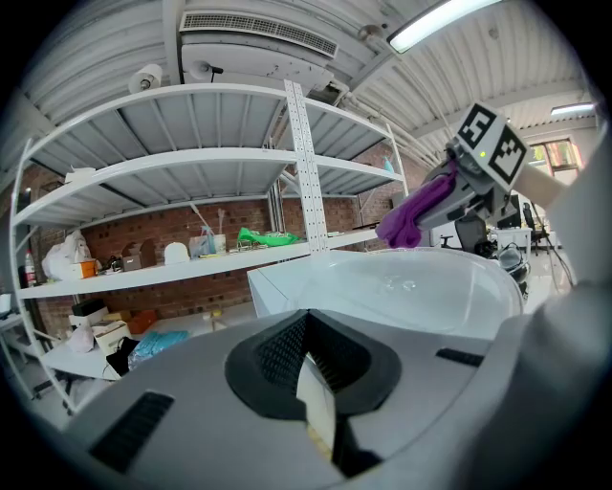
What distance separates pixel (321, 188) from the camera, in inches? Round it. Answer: 48 in or so.
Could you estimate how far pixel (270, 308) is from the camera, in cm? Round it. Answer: About 16 cm.
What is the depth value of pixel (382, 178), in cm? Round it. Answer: Depth: 101 cm.
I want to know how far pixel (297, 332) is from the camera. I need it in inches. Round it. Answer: Roughly 3 in.
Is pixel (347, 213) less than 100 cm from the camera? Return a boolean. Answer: false
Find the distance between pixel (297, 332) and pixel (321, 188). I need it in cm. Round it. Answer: roughly 126 cm
